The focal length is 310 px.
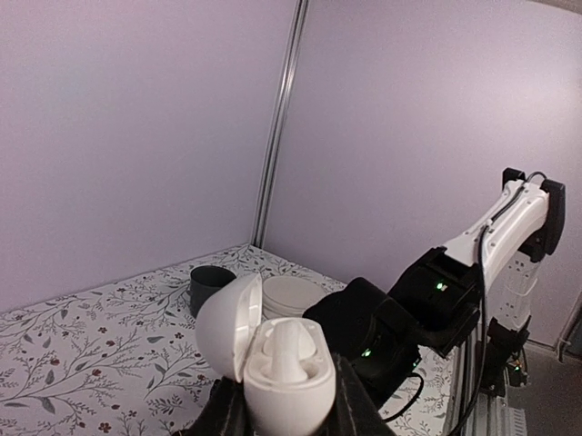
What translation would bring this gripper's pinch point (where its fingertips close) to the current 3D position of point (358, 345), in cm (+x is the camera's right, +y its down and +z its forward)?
(4.7, 3.7, 9.9)

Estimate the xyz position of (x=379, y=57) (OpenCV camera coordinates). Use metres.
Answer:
(0.259, -0.444, 0.779)

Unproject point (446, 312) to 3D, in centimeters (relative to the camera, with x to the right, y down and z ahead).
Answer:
(13.4, 8.4, 23.2)

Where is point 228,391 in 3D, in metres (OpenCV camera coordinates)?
(-0.016, 0.047, 0.073)

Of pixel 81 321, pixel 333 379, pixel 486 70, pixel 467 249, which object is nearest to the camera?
pixel 333 379

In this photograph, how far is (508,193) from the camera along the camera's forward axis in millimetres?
322

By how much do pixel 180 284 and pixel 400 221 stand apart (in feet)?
1.942

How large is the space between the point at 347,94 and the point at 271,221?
479 millimetres

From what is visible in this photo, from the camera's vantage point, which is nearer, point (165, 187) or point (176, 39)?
point (176, 39)

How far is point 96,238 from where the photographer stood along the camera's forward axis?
0.561 m

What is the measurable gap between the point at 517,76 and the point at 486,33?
0.143m

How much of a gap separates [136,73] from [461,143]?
2.540 ft

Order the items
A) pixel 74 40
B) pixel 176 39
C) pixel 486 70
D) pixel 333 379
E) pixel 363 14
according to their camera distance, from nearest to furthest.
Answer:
1. pixel 333 379
2. pixel 74 40
3. pixel 176 39
4. pixel 486 70
5. pixel 363 14

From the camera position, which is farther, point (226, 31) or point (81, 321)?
point (226, 31)

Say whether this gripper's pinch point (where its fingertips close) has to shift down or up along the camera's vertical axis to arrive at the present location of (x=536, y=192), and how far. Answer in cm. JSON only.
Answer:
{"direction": "up", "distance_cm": 7.9}

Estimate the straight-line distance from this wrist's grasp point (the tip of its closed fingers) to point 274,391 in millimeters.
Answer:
32

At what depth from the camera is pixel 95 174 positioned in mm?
525

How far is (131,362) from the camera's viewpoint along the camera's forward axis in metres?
0.409

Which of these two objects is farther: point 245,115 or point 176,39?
point 245,115

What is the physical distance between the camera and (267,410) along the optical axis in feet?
0.210

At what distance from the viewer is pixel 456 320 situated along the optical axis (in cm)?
23.1

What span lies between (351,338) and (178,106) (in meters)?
0.630

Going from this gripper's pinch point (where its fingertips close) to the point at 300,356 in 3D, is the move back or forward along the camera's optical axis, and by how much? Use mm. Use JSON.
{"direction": "back", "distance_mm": 19}

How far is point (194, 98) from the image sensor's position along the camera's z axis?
0.678 m

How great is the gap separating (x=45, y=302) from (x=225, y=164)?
57.9 centimetres

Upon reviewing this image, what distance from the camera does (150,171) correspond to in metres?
0.638

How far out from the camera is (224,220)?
2.968ft
